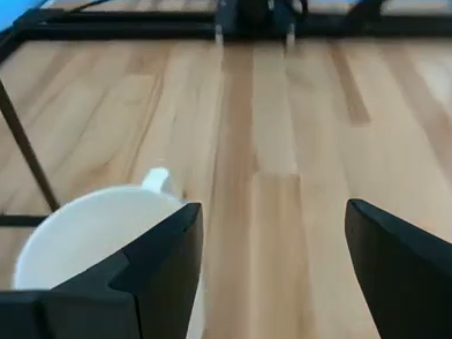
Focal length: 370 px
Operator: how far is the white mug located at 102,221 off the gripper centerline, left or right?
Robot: left 0.088 m
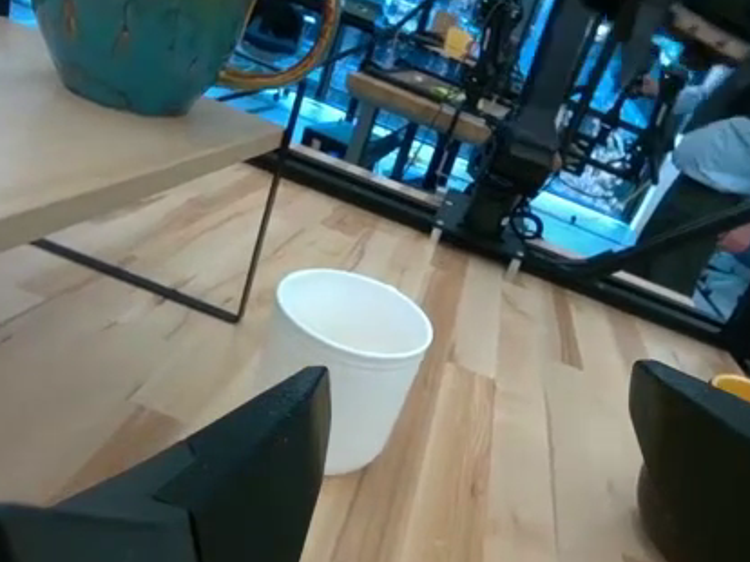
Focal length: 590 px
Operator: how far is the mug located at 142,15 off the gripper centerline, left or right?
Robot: left 0.137 m
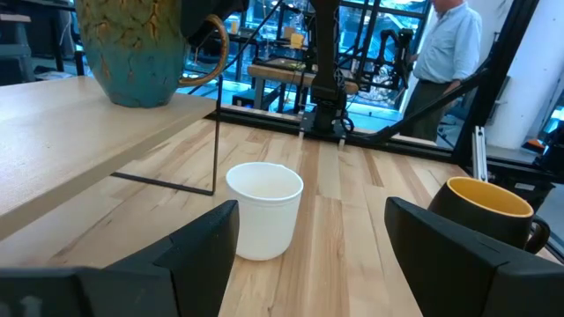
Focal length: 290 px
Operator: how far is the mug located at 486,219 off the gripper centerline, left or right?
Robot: right 0.205 m
